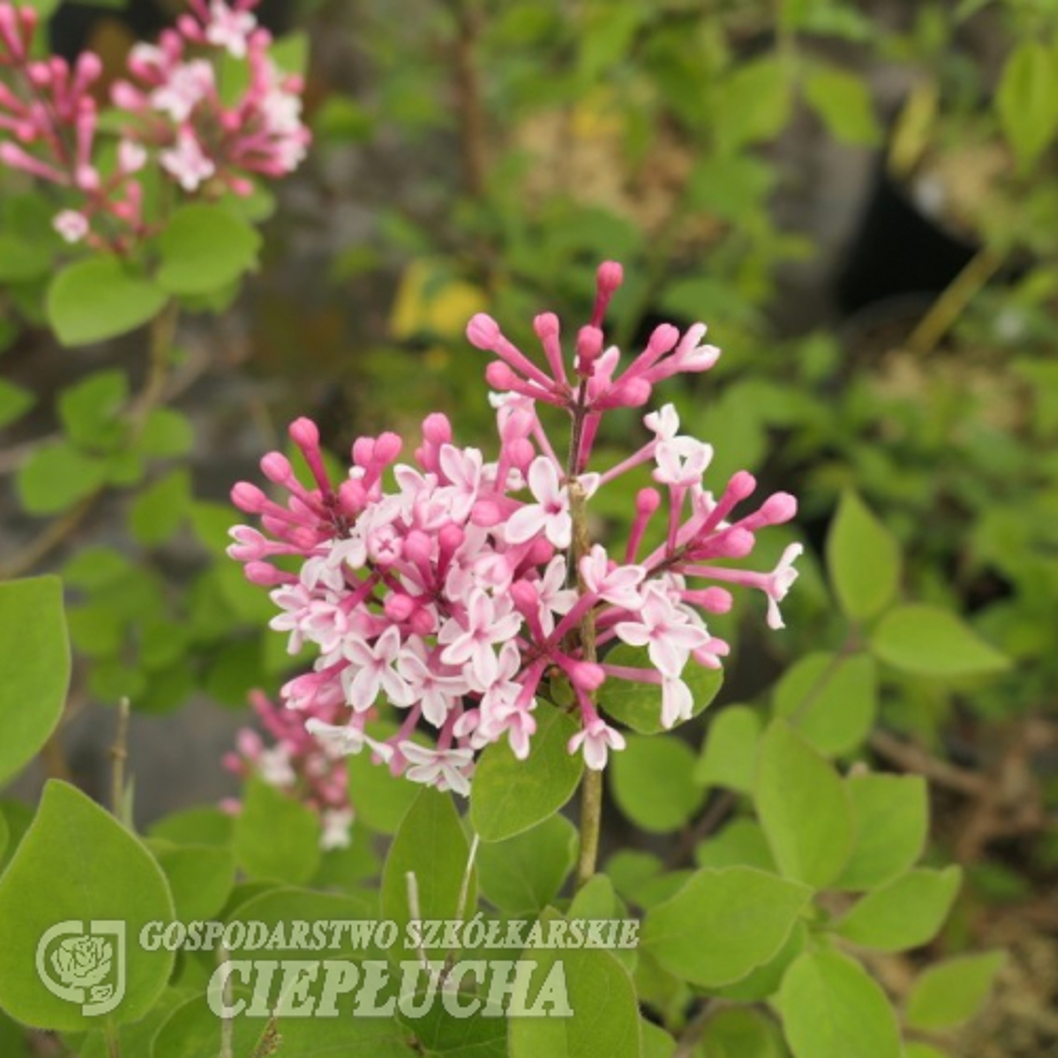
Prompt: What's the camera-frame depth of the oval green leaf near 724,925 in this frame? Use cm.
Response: around 32.7 cm

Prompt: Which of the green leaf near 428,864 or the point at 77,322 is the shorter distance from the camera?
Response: the green leaf near 428,864

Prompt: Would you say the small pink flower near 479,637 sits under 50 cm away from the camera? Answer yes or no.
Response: yes

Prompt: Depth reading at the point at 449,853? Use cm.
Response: around 31.8 cm

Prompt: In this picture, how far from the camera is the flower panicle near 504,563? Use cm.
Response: around 29.0 cm

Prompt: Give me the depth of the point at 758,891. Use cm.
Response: around 32.5 cm

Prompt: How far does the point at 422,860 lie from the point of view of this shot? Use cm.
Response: around 31.8 cm

